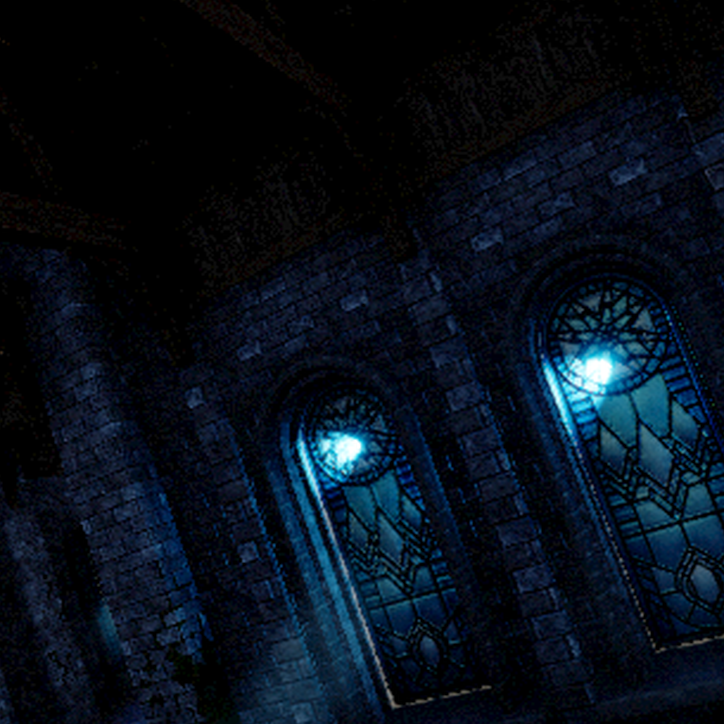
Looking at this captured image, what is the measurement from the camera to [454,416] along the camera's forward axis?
25.7 feet

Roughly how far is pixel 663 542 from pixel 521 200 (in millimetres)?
3663

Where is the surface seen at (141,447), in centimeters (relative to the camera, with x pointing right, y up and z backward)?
(-273, -108, -930)

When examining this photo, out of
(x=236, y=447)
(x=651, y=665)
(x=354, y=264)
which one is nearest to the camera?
(x=651, y=665)

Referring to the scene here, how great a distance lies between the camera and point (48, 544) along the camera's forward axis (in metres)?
17.9

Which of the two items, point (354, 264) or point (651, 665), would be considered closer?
point (651, 665)

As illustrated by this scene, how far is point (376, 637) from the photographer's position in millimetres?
8667

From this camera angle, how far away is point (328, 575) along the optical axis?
8456 millimetres

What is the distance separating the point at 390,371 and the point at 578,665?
11.5ft

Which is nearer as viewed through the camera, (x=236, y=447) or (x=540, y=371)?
(x=540, y=371)

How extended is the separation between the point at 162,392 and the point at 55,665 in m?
10.5

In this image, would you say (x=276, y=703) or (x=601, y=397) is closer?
(x=601, y=397)

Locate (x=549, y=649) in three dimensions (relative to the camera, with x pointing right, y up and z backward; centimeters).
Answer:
(187, -288, -745)

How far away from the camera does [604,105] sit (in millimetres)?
7308

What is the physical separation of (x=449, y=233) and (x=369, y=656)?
4.84 meters

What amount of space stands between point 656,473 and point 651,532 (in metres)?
0.60

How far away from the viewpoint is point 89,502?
30.1 ft

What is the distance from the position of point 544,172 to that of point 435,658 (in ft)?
17.5

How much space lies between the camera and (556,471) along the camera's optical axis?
7.24 meters

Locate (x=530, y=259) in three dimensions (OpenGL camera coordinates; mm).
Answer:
(1657, 982, -7577)

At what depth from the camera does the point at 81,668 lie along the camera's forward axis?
17.0m

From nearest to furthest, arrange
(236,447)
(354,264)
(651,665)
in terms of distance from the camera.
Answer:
1. (651,665)
2. (354,264)
3. (236,447)

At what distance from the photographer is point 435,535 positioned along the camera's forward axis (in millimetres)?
7913
